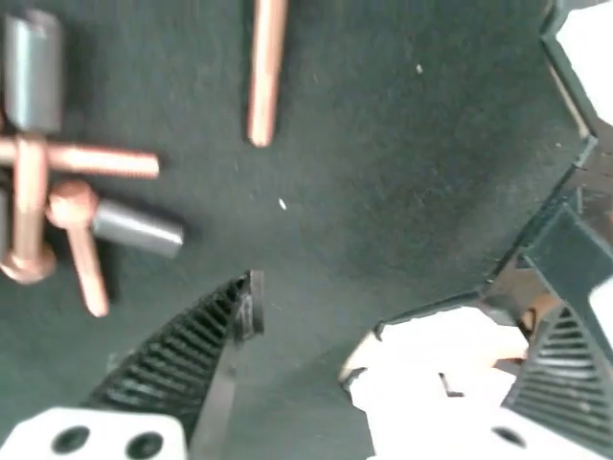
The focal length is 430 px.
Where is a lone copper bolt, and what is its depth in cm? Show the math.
Pixel: (265, 67)
Opposite edges: (251, 72), (278, 74)
Span in the image = sqrt((278 - 251)^2 + (74 - 72)^2) = 27 px
True span: about 1.0 cm
Distance from the camera = focal length * true span / span in the image = 430 * 1.0 / 27 = 15.9 cm
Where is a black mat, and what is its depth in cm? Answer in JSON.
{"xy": [402, 144], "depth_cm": 18.0}
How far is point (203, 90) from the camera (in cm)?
16.0
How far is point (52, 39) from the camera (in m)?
0.146
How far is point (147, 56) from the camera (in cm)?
15.2
